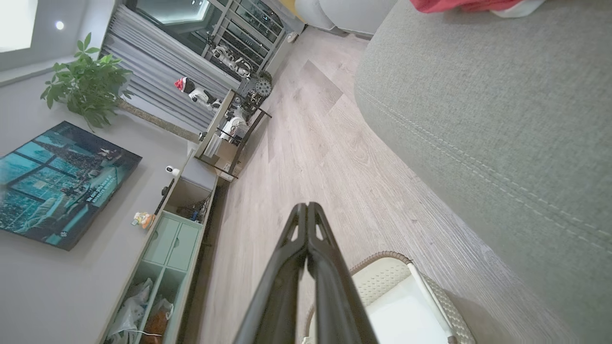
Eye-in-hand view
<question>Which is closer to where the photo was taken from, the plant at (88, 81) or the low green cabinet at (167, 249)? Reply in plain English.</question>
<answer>Between the low green cabinet at (167, 249) and the plant at (88, 81), the nearer to the camera turns out to be the low green cabinet.</answer>
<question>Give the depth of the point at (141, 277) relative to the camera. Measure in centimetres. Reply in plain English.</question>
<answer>Measured from the camera, the point at (141, 277) is 159.9 centimetres away.</answer>
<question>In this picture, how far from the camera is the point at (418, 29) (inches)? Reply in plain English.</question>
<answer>The point at (418, 29) sits 12.2 inches from the camera.</answer>
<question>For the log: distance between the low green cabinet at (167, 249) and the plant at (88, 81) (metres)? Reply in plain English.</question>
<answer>The low green cabinet at (167, 249) and the plant at (88, 81) are 2.290 metres apart.</answer>
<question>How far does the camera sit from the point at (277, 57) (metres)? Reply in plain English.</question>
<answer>From where the picture was taken, the point at (277, 57) is about 3.383 metres away.</answer>
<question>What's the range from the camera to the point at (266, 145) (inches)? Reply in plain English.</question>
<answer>The point at (266, 145) has a depth from the camera of 81.8 inches.</answer>
